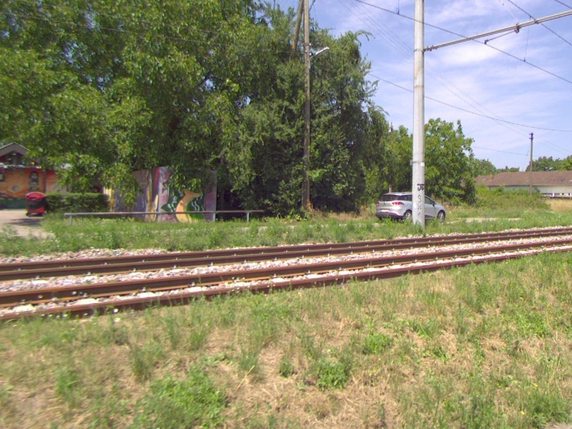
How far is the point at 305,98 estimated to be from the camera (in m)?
22.8

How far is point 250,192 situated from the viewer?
23.7 m

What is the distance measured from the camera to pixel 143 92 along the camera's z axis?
22.9m

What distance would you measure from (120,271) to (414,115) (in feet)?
37.0

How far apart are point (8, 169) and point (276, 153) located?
28009 mm

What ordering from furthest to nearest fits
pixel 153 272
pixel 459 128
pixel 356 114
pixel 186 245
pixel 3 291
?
pixel 459 128 > pixel 356 114 > pixel 186 245 > pixel 153 272 > pixel 3 291

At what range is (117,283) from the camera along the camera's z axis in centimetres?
653

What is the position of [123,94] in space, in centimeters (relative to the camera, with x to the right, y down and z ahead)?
(-686, -497, 2313)

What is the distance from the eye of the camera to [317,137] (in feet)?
74.9

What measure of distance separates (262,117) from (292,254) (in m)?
12.9

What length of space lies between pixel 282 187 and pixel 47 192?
785 inches

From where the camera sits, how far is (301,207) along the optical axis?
2292cm

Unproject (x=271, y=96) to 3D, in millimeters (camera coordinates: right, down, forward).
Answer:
(-590, -4945, 22725)

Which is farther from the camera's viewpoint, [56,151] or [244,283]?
[56,151]

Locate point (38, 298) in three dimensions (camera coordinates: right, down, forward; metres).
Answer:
(-2.69, 0.89, 6.06)

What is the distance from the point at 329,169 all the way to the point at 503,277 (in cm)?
1789

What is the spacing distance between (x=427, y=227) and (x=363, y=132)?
390 inches

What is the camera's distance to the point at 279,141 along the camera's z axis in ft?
77.9

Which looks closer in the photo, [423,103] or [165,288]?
[165,288]

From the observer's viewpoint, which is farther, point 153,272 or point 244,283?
point 153,272

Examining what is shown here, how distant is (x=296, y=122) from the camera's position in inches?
871

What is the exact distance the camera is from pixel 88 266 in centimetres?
791

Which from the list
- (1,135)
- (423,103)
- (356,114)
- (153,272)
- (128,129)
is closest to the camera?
(153,272)
